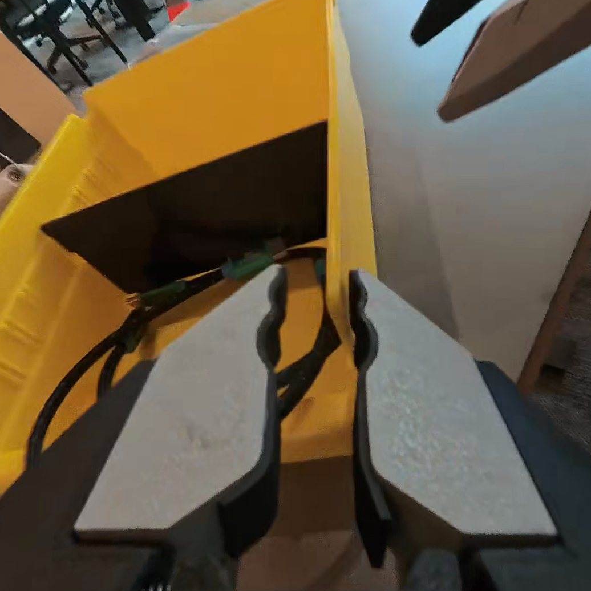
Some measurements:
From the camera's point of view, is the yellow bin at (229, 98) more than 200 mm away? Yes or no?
yes
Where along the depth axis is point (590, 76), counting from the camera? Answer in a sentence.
It's 296 mm away.
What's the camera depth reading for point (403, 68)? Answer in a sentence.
Point (403, 68) sits about 406 mm away.
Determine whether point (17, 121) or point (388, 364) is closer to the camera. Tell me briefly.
Point (388, 364), I think.
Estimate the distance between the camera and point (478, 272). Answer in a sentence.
It's roughly 240 mm from the lens.
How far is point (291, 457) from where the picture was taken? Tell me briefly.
Approximately 182 mm.
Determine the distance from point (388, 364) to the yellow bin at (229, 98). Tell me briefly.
approx 332 mm
